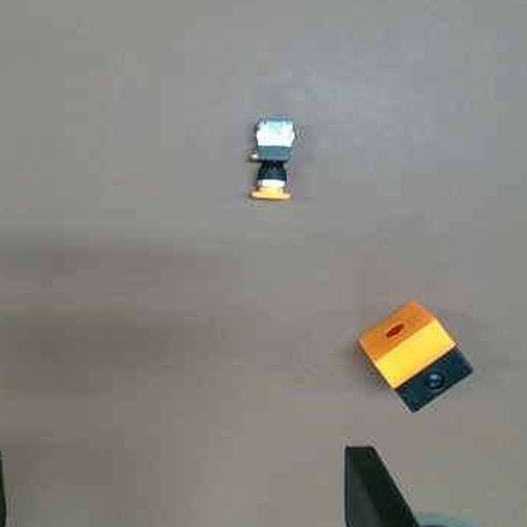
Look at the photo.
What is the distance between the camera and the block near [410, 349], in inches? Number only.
21.4
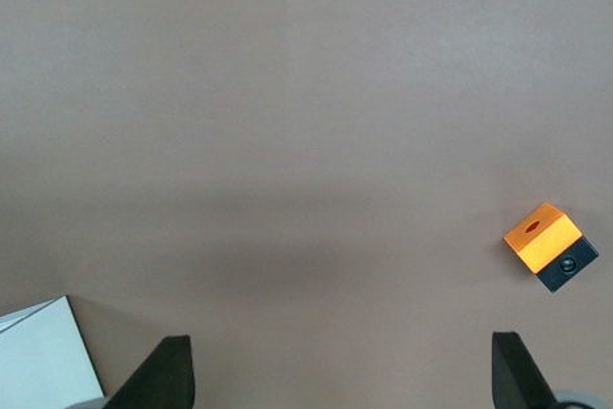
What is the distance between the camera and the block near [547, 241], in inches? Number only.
22.9
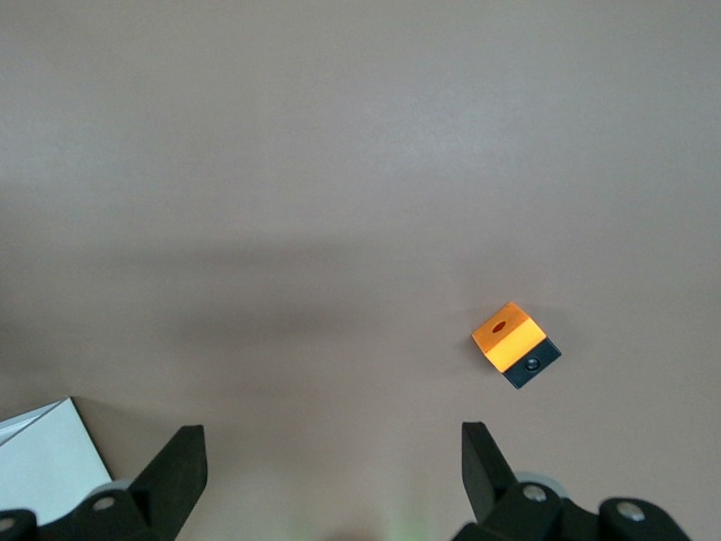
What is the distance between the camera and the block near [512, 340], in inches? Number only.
20.8
